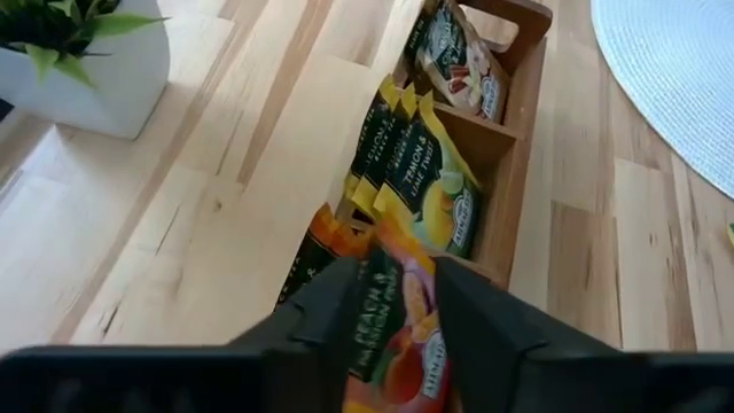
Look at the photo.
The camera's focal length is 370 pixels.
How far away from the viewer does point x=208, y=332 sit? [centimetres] Roughly 17.5 cm
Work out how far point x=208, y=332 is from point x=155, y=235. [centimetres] Roughly 5.8 cm
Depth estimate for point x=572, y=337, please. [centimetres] Roughly 6.1 cm
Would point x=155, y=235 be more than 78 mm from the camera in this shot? Yes
